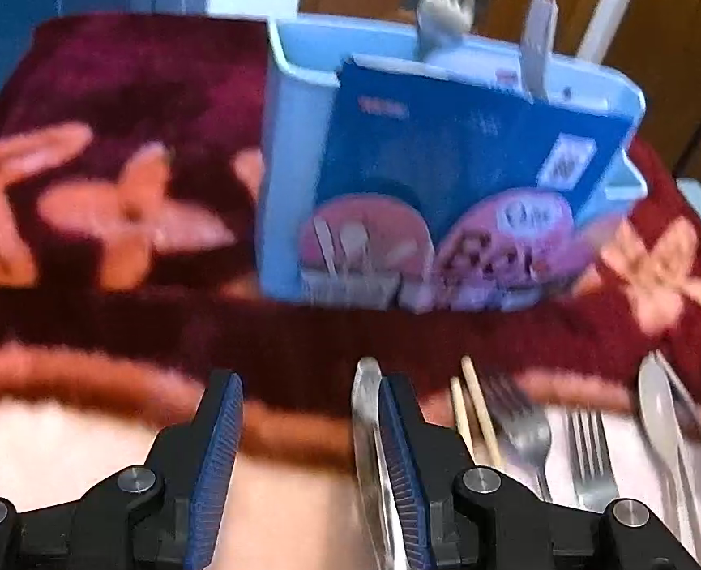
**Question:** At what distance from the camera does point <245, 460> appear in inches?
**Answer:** 6.8

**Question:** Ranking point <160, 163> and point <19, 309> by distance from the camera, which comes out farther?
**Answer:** point <160, 163>

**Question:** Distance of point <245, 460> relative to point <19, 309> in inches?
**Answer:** 4.7

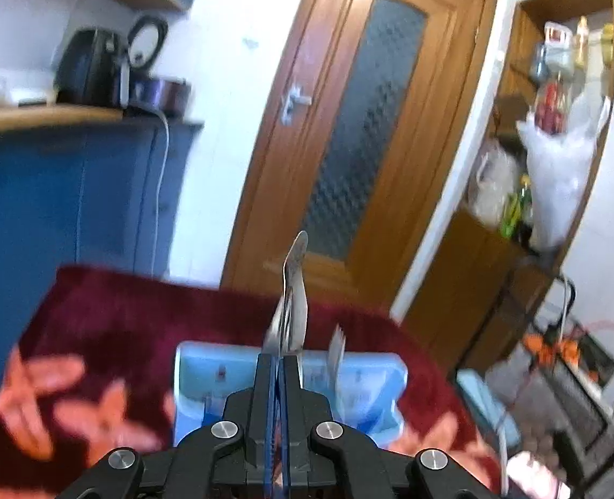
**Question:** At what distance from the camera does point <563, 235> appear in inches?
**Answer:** 25.5

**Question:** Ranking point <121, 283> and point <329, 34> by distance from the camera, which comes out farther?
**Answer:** point <329, 34>

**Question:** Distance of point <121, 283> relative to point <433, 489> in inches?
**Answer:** 18.6

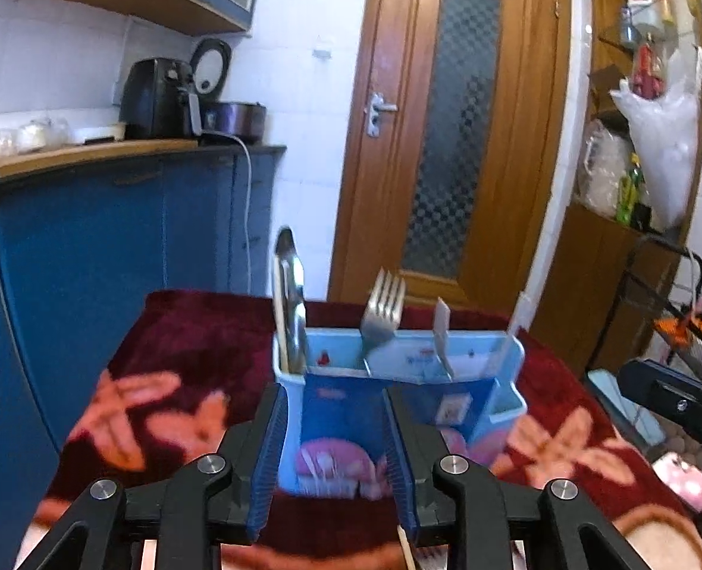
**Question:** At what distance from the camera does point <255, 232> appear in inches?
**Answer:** 56.1

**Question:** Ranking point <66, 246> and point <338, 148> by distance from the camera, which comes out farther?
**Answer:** point <338, 148>

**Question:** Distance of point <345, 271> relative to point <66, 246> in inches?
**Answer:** 46.5

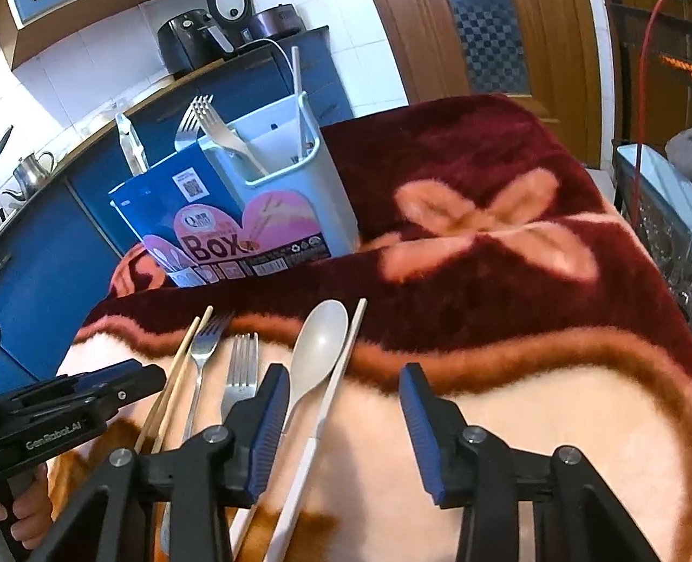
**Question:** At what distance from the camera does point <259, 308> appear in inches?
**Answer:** 9.1

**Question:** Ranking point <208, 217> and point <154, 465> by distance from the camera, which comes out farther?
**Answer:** point <208, 217>

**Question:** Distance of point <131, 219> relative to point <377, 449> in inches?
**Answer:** 10.2

